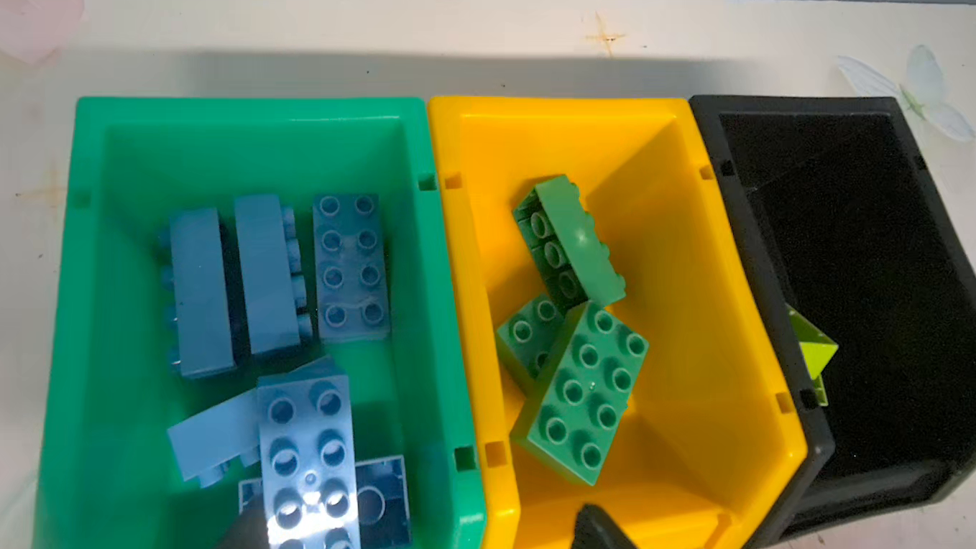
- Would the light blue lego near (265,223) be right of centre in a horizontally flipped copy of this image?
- Yes
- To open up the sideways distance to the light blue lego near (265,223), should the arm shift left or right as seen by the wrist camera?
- Right
